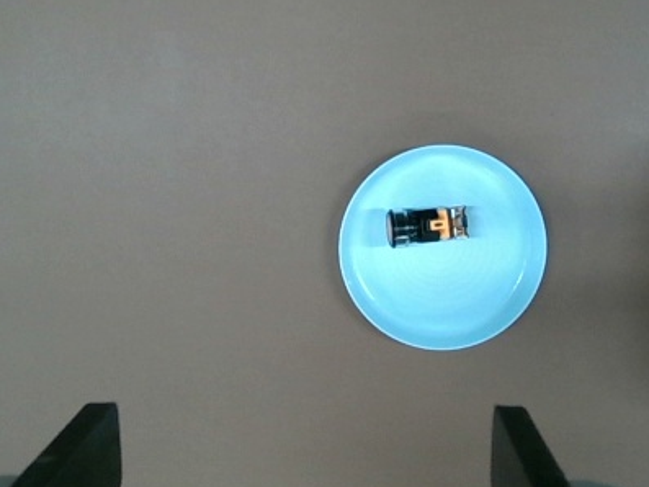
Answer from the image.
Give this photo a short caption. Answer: Small object on a round plate
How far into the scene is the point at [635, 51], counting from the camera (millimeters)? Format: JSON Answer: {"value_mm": 551}
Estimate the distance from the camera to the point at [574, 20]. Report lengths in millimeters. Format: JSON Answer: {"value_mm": 550}
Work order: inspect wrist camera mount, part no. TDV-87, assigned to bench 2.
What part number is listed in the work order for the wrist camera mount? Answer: The part number listed is TDV-87.
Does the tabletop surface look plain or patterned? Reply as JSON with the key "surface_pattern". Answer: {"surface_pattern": "plain"}
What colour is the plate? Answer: The plate is light blue.
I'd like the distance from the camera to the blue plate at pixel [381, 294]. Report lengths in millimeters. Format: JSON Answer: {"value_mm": 591}
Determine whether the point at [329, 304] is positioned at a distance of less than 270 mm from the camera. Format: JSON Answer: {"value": false}
